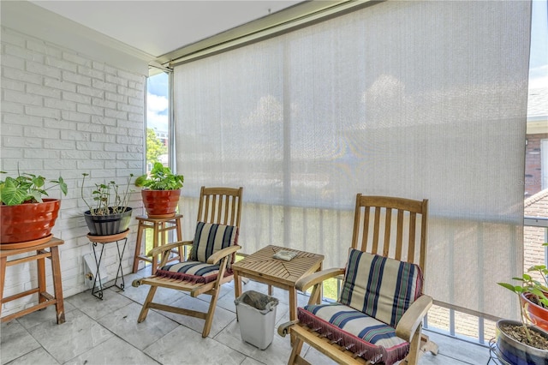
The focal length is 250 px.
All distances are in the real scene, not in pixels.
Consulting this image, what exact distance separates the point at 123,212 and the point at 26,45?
1.61 metres

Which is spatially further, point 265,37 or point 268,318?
point 265,37

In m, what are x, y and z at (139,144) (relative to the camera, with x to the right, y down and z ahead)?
(-1.63, -0.46, 3.08)

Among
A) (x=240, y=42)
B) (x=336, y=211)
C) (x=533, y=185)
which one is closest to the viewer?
(x=533, y=185)

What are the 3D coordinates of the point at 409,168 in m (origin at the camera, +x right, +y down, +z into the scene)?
(1.00, -0.10, 1.87)

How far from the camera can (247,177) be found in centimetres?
265

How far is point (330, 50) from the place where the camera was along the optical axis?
2.14 m

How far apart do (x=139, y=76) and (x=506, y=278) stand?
3.89 meters

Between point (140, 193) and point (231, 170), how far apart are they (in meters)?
1.22

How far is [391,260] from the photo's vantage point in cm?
161

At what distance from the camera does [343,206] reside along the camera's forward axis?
2143 mm

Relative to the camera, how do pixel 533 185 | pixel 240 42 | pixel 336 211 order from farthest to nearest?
pixel 240 42 → pixel 336 211 → pixel 533 185

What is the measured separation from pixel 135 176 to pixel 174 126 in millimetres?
780

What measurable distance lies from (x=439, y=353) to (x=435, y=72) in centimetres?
193

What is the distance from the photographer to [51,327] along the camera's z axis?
6.55ft

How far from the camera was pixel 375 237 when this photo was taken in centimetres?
180

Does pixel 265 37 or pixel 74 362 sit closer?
pixel 74 362

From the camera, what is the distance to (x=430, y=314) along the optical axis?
2043mm

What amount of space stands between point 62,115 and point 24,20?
30.0 inches

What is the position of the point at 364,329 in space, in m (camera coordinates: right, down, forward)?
(0.47, 0.77, 1.32)

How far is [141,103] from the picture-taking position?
3072 millimetres

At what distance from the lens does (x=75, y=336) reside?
1.90 meters
